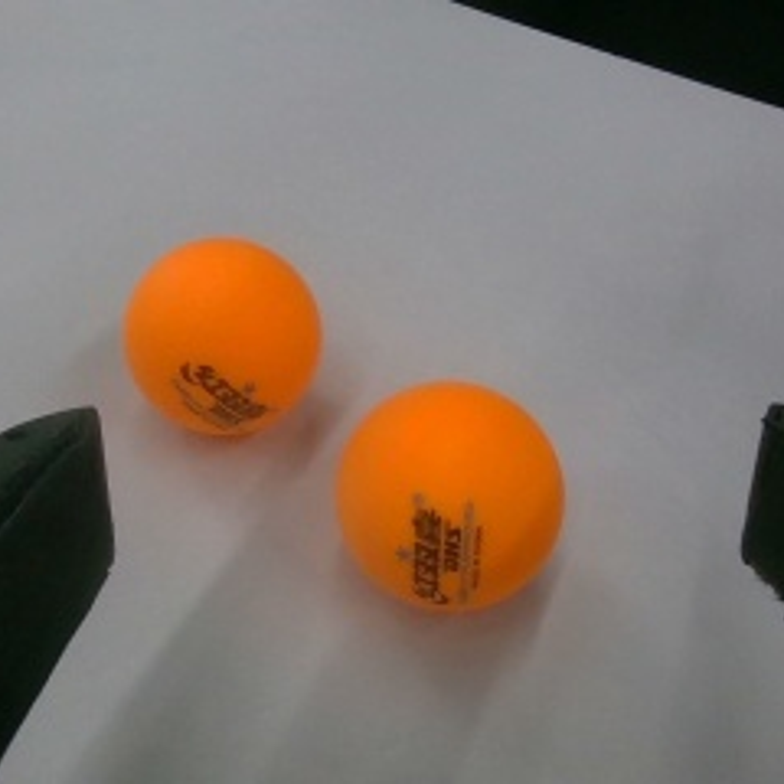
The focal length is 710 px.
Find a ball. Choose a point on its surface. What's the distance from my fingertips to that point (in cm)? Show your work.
Where the fingertips would meet: at (417, 439), depth ≈ 11.4 cm
Ball: at (449, 475), depth ≈ 10.9 cm
Ahead = object depth − fingertip depth = 10.9 − 11.4 = -0.5 cm
Right of the fingertips ≈ 0.5 cm
Down from the fingertips ≈ 0.5 cm
Straight-line distance = √(ahead² + right² + down²) = √((-0.5)² + 0.5² + 0.5²) = 0.9 cm
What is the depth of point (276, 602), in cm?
13.2
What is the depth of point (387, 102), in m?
0.27
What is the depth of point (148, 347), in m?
0.13
